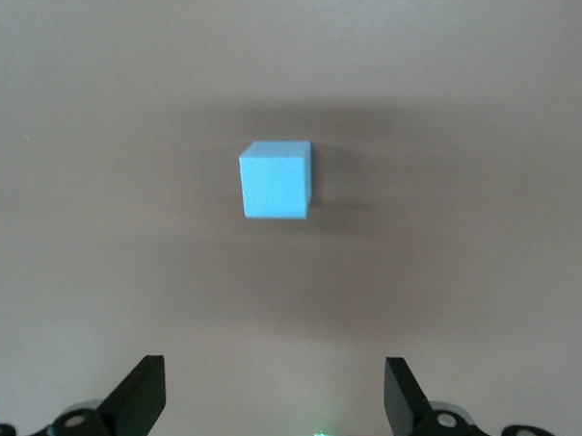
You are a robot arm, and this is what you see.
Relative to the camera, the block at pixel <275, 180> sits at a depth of 34 centimetres.
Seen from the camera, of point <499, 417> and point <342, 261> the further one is point <499, 417>.
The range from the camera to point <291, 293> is 47 centimetres.
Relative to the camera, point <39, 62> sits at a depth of 39 centimetres.
